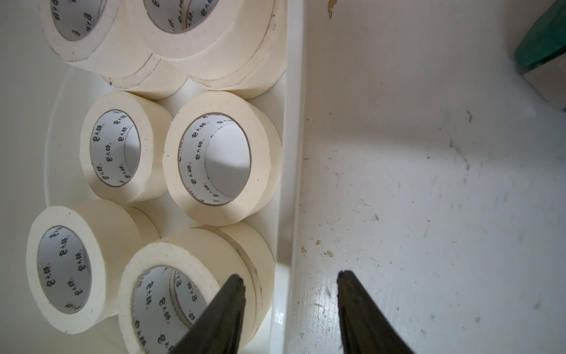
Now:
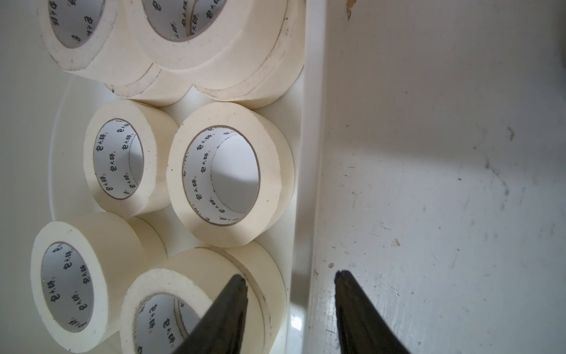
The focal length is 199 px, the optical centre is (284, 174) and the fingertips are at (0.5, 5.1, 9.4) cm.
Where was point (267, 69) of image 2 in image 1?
[256, 60]
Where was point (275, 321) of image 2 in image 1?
[266, 292]
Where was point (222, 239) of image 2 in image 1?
[216, 218]
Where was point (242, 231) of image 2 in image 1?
[234, 209]
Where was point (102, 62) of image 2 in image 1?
[103, 54]
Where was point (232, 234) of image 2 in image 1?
[225, 212]
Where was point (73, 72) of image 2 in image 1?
[74, 63]
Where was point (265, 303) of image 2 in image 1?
[256, 275]
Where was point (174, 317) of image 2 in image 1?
[169, 296]
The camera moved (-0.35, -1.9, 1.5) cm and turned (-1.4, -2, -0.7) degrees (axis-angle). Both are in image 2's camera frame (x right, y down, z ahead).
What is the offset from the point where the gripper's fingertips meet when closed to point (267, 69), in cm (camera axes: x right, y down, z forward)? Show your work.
In image 1: (256, 60)
Lens distortion: small, but non-square pixels can throw off triangulation
Estimated depth ~ 14.6 cm
Right of the camera ~ -1.3 cm
Down from the camera ~ -7.2 cm
From the fingertips = (right, down, depth) - fingertips = (-1.3, -7.2, 14.6) - (0.5, 5.1, 9.4) = (-1.8, -12.3, 5.2) cm
Is that point where the fingertips would close? no
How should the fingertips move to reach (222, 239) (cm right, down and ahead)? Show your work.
In image 1: (216, 218)
Lens distortion: small
With the camera's turn undone = (216, 218) rotated by (1.4, 2, 0.7) degrees = (223, 212)
Disparity in y = 212 - 239 = -27 px
Pixels from centre = 212 - 174 = 38 px
Depth = (focal length * move down - pixels from centre * move ahead) / disparity = (199 * (-1.9) - 38 * 1.5) / (-27) = (-378.1 - 57) / (-27) = -435.1 / (-27) = 16.1 cm
Right of the camera ~ -5.0 cm
Down from the camera ~ 4.9 cm
From the fingertips = (right, down, depth) - fingertips = (-5.0, 4.9, 16.1) - (0.5, 5.1, 9.4) = (-5.5, -0.2, 6.7) cm
Is that point where the fingertips would close? no
